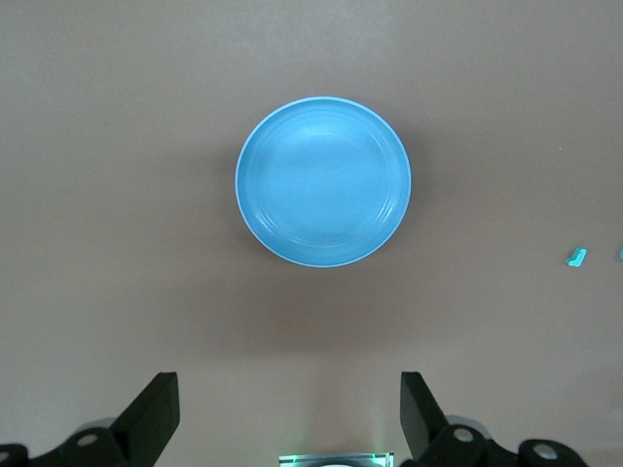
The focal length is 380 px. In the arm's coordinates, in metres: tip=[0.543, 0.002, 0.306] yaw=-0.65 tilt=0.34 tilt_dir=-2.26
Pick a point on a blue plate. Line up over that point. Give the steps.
Blue plate: at (323, 181)
Spot straight below the gripper: (307, 183)
Offset right in the image: about 0.018 m
Offset up in the image: about 0.003 m
Image right, in the arm's axes = (cos(yaw), sin(yaw)) = (cos(-0.65), sin(-0.65)) = (0.796, -0.605)
Image up, in the arm's axes = (-sin(yaw), cos(yaw)) = (0.605, 0.796)
Move = offset right * image right + offset up * image up = 0.018 * (0.796, -0.605) + 0.003 * (0.605, 0.796) = (0.016, -0.009) m
New position = tip + move = (0.543, 0.002) + (0.016, -0.009) = (0.559, -0.007) m
Distance to move = sqrt(0.016^2 + (-0.009)^2) = 0.018 m
Lined up before the move (within 0.02 m)? 0.018 < 0.02, so yes
